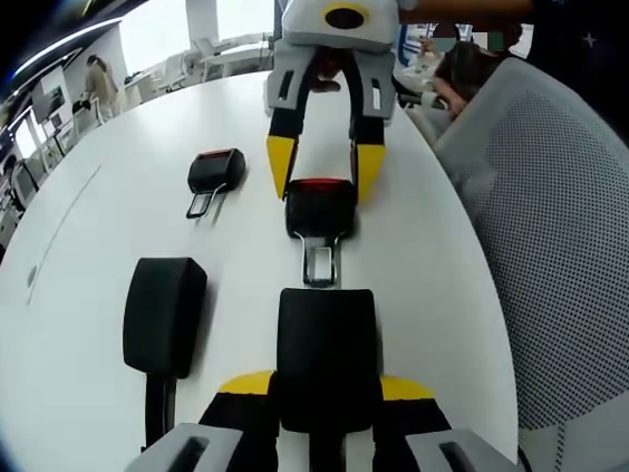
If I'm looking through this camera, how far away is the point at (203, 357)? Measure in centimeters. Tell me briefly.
Estimated at 12.3 centimeters.

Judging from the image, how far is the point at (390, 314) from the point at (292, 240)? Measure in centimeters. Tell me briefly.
Best guess: 8.8 centimeters.

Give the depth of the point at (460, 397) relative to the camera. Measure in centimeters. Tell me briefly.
Close to 10.3 centimeters.

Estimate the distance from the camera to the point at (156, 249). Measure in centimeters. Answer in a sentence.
It's roughly 17.4 centimeters from the lens.

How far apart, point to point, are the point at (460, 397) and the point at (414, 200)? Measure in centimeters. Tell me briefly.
Just about 17.1 centimeters.

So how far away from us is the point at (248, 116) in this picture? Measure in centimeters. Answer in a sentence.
I'd say 32.7 centimeters.

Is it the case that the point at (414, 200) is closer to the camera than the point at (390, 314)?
No.

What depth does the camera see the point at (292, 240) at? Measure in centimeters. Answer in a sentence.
It's 17.7 centimeters away.

